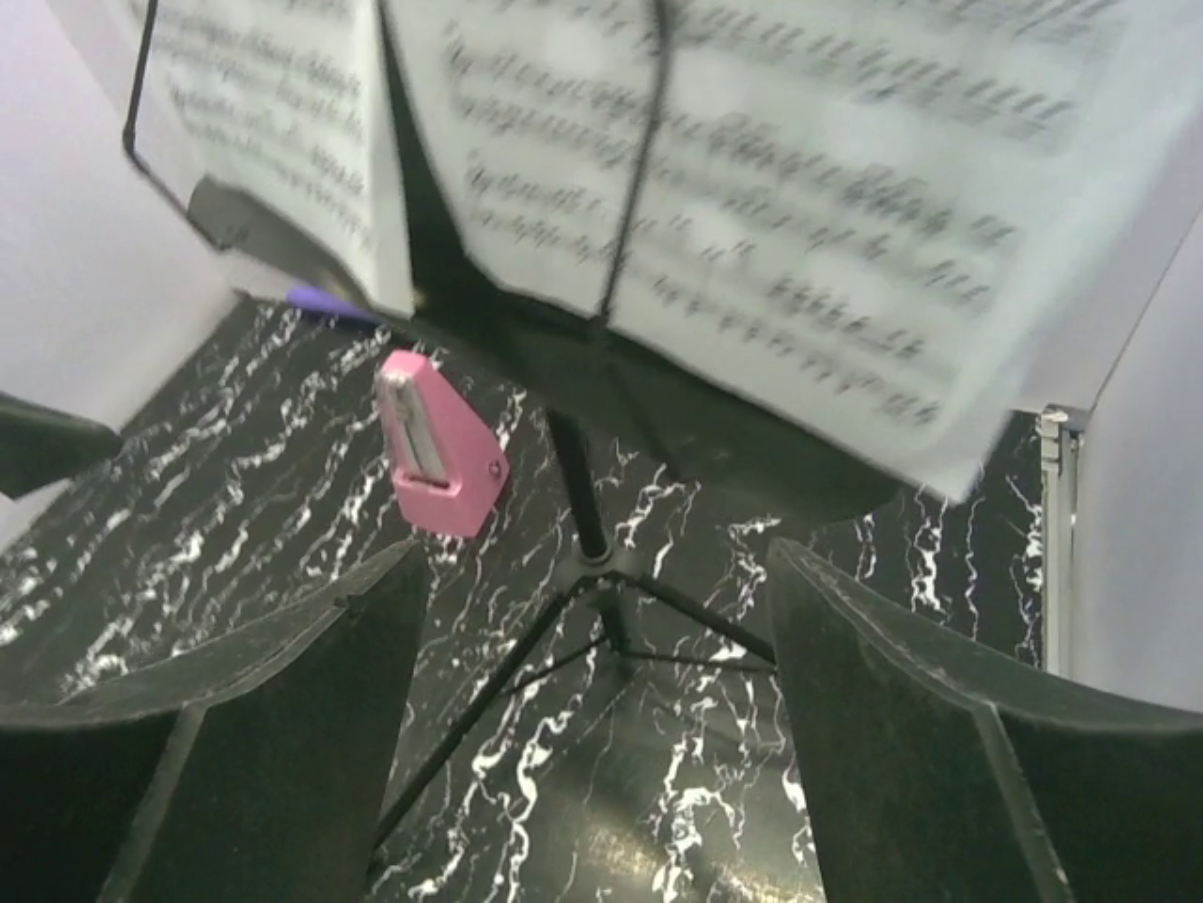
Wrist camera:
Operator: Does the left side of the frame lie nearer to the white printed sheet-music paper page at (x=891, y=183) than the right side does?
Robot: No
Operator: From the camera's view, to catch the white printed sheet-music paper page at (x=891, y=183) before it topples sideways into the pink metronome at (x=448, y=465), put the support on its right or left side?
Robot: Left
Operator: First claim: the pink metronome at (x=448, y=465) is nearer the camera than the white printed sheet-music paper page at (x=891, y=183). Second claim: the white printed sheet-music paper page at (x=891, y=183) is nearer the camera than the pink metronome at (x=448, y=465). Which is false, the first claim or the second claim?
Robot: The first claim
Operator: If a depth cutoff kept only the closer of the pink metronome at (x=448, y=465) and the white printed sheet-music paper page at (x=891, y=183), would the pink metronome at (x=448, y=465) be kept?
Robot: No
